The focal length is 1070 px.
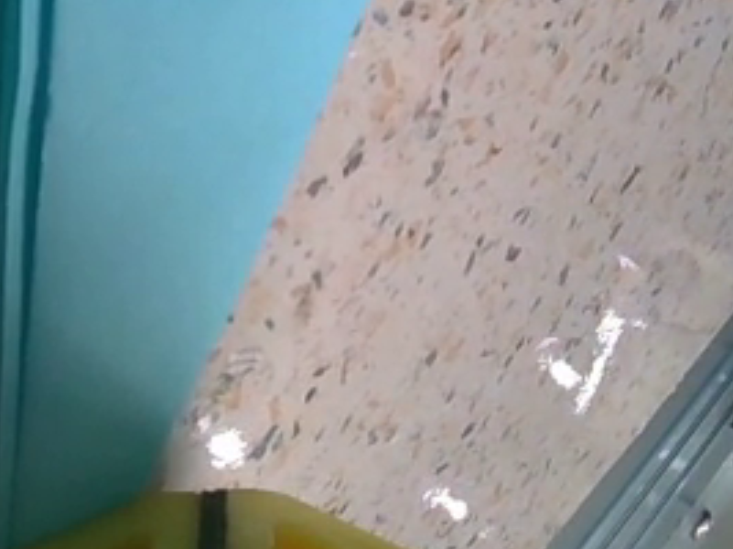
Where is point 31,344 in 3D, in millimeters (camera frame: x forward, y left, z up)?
(69, 22, -5)

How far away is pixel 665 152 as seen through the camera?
0.559 feet

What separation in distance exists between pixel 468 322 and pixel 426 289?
1.7cm

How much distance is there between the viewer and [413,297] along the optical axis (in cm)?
11.8

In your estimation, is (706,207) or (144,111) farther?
(706,207)

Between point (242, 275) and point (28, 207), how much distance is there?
2.6 centimetres

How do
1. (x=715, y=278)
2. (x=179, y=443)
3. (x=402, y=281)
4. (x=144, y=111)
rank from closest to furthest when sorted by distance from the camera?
(x=144, y=111) < (x=179, y=443) < (x=402, y=281) < (x=715, y=278)

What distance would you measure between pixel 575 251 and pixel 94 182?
10.1 cm

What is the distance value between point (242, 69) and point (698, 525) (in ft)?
1.129

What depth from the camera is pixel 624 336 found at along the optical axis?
0.665ft

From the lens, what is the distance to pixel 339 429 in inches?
4.68

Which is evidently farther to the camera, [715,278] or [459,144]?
[715,278]

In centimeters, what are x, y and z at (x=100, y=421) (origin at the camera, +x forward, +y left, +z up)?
(8.0, 2.0, -1.1)

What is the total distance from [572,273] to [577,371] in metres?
0.032

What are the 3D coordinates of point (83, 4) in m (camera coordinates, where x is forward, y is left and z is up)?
(0.059, 0.016, 0.016)

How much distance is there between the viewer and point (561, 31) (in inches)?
4.61

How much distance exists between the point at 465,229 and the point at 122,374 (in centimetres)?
5.2

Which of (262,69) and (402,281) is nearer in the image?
(262,69)

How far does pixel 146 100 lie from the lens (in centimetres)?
6.7

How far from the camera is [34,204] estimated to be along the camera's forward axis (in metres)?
0.063

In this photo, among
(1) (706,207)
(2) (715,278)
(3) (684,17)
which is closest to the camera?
(3) (684,17)

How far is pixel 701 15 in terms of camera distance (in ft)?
0.501

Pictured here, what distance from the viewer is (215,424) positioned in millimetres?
96
